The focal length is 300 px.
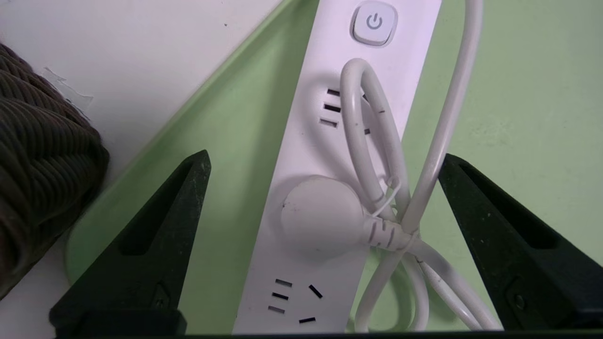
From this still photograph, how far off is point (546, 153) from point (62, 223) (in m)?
0.24

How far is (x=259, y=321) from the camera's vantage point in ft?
0.45

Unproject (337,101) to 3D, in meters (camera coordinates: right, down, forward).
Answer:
(0.015, -0.029, 0.127)

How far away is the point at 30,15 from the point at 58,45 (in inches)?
0.89

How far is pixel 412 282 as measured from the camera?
15.8cm

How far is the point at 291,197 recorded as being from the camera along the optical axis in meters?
0.12

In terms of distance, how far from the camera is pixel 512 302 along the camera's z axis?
8.0 centimetres

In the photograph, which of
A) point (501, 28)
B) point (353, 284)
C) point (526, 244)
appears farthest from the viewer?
point (501, 28)

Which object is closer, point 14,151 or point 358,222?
point 14,151

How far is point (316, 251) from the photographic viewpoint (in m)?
0.12

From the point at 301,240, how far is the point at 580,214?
152mm

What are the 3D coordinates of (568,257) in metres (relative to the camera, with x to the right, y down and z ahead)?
(0.064, 0.021, 0.072)

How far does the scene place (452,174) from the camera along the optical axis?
11.0 centimetres

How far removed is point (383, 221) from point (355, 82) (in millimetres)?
53

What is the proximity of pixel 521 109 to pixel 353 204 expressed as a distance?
11.2 centimetres

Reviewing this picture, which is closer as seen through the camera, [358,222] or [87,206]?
[358,222]

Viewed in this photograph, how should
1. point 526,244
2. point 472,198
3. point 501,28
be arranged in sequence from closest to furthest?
point 526,244
point 472,198
point 501,28

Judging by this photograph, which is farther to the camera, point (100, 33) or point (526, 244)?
point (100, 33)

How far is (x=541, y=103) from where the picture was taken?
0.512 ft

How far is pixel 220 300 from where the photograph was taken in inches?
6.62

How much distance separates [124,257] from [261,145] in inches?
3.89

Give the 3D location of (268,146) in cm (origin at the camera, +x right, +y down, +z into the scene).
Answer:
(-1.7, -1.3, 16.2)

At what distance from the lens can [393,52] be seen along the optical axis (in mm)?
127
